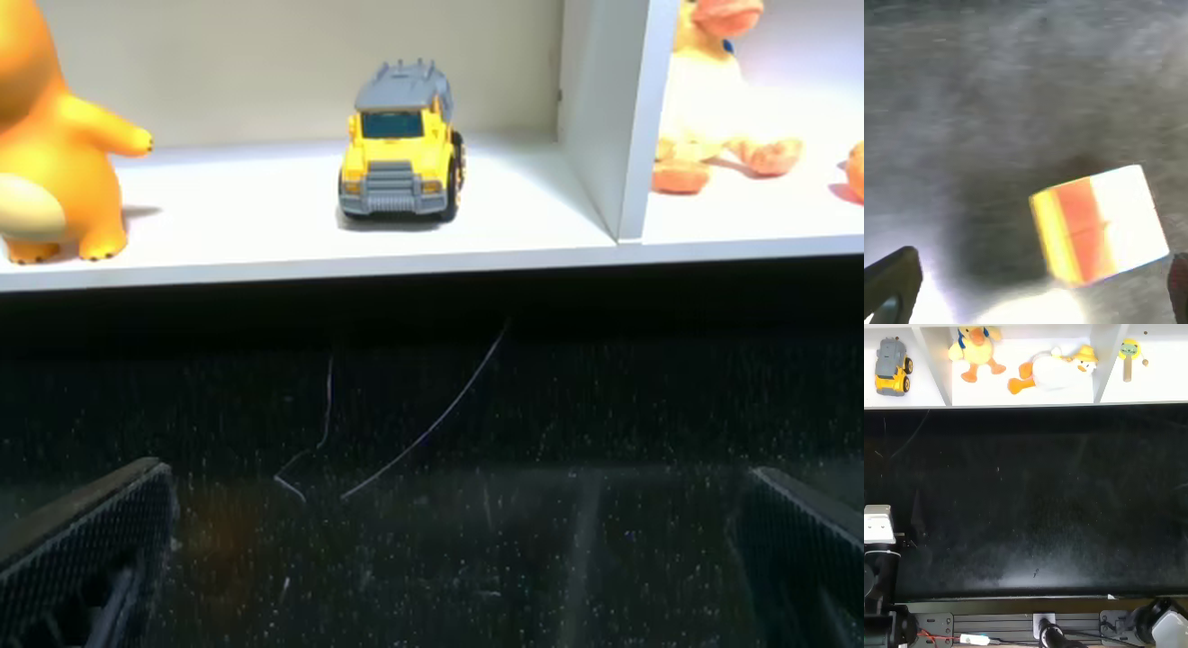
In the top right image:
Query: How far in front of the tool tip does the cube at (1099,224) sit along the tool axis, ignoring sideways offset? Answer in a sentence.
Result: Along the gripper's pointing direction, the cube at (1099,224) lies ahead of the fingertips by 4.7 cm.
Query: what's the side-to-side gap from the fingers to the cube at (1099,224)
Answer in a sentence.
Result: The left-right offset of the cube at (1099,224) with respect to the end effector is 2.7 cm right.
